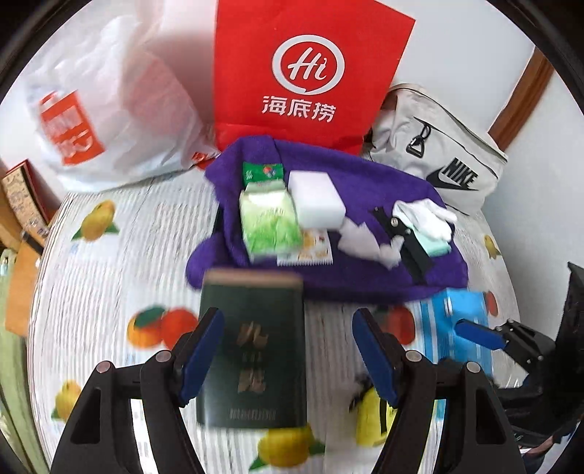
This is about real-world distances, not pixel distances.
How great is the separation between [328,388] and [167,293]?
0.622ft

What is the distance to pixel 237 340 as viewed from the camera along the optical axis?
143 mm

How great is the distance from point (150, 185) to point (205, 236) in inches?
4.92

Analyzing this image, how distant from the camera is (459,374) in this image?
2.39 inches

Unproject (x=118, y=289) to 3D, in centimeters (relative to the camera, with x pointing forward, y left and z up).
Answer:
(19.3, 18.7, -3.9)

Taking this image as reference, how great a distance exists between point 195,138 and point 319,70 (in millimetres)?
192

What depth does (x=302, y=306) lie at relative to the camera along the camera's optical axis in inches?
6.62

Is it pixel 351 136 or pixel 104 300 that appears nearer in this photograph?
pixel 104 300

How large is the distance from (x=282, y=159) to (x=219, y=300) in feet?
0.750

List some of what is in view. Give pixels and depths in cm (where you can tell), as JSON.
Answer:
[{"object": "red paper bag", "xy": [310, 73], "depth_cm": 20.3}, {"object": "white plastic bag", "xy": [110, 109]}, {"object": "grey Nike bag", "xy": [445, 157], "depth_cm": 29.3}, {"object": "pale green tissue pack", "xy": [268, 222], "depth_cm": 22.3}, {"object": "white sponge block", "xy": [315, 199], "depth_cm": 24.2}, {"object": "fruit-printed tablecloth", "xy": [110, 277], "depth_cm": 19.5}]

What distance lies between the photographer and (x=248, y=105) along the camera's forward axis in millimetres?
244

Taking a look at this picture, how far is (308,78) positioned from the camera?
210mm

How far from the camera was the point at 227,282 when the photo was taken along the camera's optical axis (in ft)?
0.528

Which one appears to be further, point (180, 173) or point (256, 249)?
point (180, 173)

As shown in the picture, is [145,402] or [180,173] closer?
[145,402]

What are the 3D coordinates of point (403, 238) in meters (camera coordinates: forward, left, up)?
(0.275, -0.156, 0.020)

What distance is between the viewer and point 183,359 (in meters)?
0.072

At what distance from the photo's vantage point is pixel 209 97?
9.90 inches
